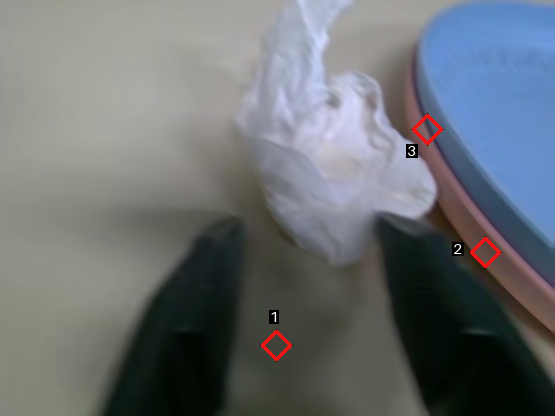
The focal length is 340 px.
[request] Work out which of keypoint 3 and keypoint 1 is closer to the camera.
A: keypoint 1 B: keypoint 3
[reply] A
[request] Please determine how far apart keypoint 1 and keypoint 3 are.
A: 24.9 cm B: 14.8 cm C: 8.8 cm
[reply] C
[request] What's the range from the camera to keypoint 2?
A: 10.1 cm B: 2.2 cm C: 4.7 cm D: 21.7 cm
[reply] A
